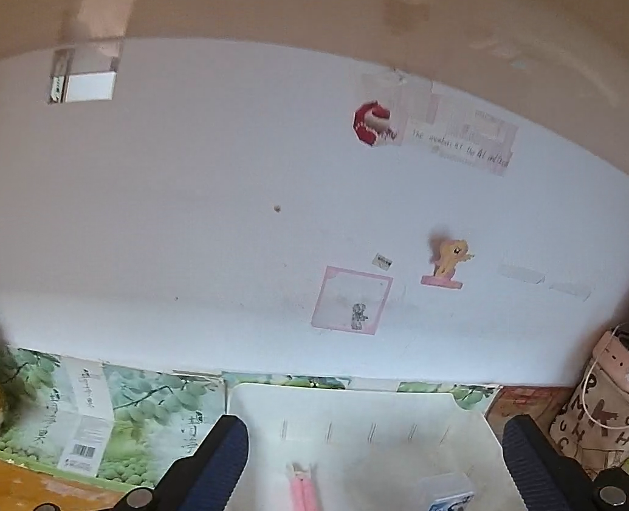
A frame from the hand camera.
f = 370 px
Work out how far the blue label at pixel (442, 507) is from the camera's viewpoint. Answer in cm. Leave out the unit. 28.1
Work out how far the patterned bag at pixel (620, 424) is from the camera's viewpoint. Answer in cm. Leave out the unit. 34.8
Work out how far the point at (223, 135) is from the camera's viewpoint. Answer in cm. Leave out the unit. 31.8
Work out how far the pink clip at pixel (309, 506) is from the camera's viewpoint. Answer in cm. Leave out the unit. 33.4
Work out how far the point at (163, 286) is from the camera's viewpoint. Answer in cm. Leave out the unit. 36.0
